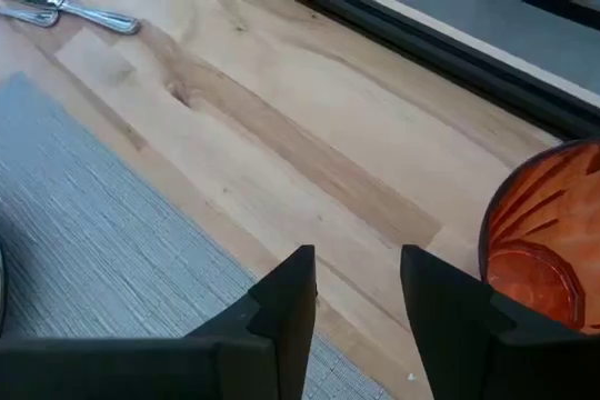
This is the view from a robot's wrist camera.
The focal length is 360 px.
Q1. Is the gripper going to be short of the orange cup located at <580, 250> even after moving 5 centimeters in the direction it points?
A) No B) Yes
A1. B

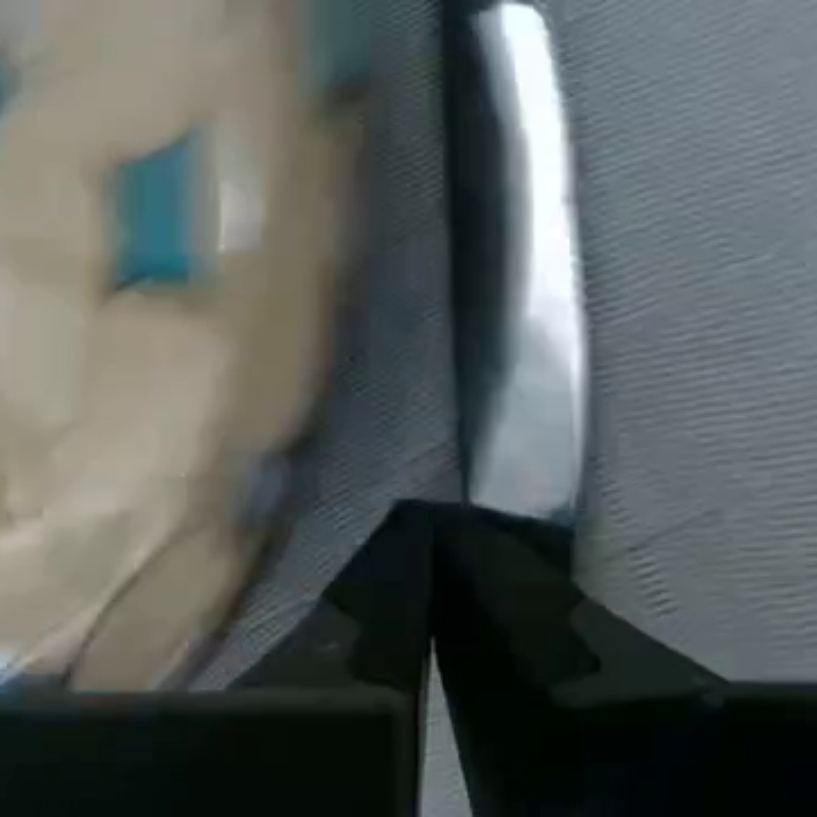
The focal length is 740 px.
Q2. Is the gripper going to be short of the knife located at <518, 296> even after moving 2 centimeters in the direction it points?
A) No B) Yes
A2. A

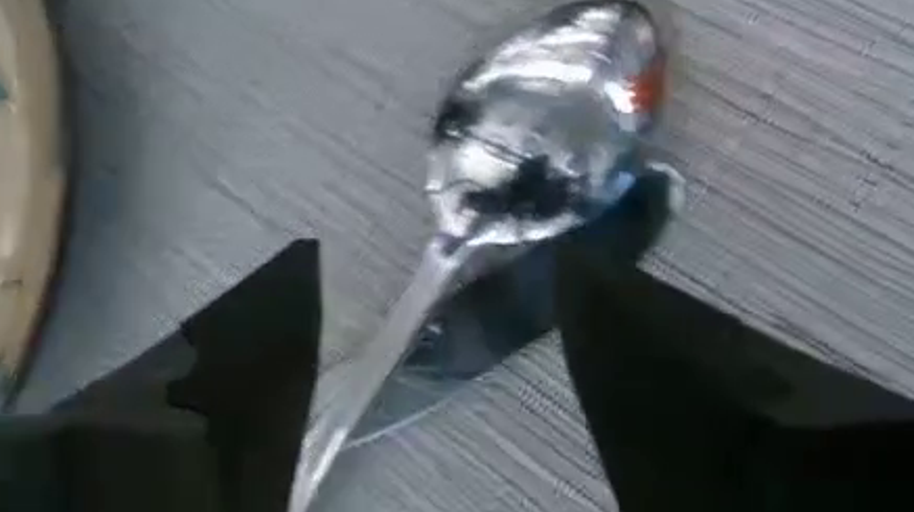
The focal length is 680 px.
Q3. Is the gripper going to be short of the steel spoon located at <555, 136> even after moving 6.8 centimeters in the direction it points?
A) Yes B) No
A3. B

